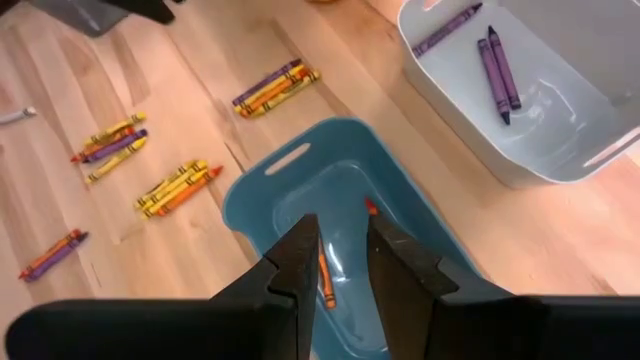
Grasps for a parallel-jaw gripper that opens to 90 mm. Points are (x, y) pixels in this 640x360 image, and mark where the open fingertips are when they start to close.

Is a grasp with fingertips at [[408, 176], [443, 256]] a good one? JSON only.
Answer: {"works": false, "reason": "finger_hits_object"}

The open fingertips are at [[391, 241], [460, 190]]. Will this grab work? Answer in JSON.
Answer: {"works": false, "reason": "off_balance"}

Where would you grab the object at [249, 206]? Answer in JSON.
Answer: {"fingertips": [[332, 106], [340, 166]]}

